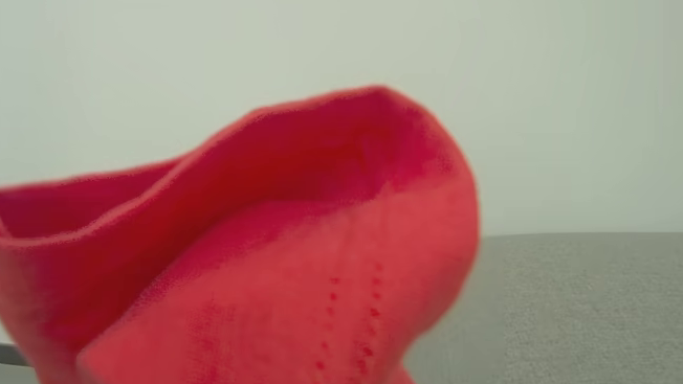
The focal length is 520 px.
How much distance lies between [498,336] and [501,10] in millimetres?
311

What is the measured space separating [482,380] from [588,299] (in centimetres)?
11.2

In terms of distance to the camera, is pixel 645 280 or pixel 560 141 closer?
pixel 645 280

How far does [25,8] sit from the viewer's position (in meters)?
0.585

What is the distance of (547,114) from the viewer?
571mm

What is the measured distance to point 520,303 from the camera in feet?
1.411

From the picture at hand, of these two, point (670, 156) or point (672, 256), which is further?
point (670, 156)

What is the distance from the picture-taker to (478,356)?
390mm

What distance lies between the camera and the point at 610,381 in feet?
1.117

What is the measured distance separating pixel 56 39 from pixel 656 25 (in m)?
0.638

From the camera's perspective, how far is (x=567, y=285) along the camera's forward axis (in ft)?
1.450

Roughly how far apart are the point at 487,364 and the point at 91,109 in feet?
1.785

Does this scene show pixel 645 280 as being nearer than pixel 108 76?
Yes

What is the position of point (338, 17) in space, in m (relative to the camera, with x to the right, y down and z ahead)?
(-0.003, -0.183, 0.554)

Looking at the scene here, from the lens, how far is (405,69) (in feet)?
1.866

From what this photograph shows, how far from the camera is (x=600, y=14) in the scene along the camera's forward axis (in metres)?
0.525

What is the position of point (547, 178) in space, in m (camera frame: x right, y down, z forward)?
(0.214, -0.014, 0.599)

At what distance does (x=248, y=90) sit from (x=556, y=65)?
314mm

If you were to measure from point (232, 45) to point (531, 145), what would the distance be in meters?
0.339

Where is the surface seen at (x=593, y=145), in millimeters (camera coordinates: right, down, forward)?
(250, -46, 580)

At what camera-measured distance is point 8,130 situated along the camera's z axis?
0.658 metres
